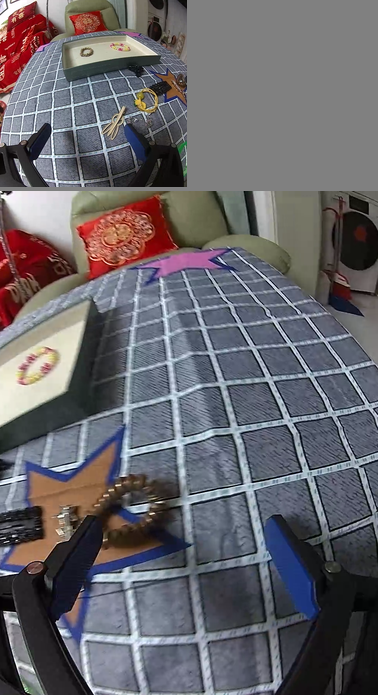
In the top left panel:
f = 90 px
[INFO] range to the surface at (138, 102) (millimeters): 142
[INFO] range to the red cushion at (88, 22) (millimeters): 834
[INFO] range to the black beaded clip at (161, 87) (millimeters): 160
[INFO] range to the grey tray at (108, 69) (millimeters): 197
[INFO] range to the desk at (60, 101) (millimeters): 162
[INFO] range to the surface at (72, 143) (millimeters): 112
